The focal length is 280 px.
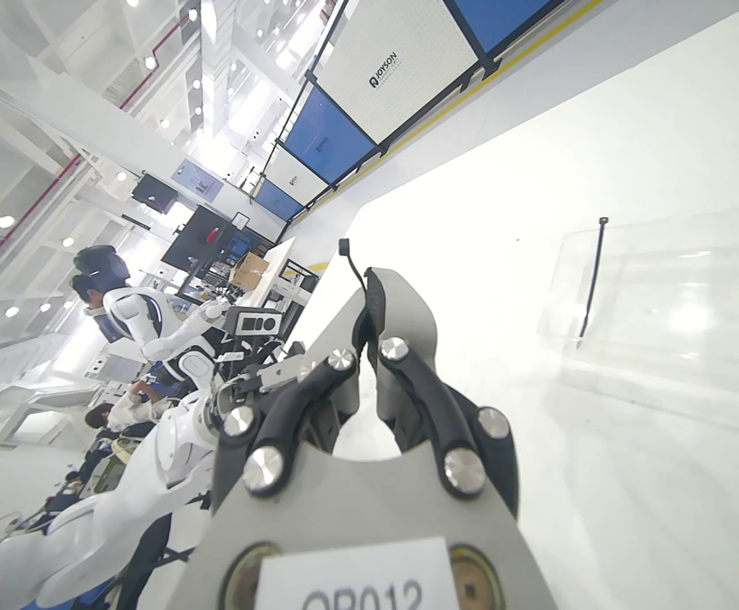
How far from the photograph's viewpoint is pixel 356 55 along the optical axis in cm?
224.1

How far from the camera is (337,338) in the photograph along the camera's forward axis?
0.094 m

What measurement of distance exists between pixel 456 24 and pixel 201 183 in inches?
190.81

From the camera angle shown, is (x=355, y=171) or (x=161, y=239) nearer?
(x=355, y=171)

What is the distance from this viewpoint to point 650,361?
0.170 m

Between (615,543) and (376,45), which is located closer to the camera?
(615,543)

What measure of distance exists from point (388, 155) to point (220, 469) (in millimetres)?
3182

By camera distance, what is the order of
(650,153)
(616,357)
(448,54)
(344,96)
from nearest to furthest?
(616,357) < (650,153) < (448,54) < (344,96)

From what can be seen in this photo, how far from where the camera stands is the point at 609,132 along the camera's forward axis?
27.9 cm

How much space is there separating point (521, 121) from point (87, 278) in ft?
8.255

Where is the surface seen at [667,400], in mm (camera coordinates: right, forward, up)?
(176, 155, -65)

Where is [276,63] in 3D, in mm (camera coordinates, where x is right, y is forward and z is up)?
(-1976, 5197, 4612)

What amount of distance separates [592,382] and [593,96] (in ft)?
1.151

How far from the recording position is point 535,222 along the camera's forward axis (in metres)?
0.295

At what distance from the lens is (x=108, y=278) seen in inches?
54.59

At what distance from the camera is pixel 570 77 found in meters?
1.307

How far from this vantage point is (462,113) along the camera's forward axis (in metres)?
2.014

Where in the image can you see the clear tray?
(664, 324)

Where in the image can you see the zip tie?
(346, 248)
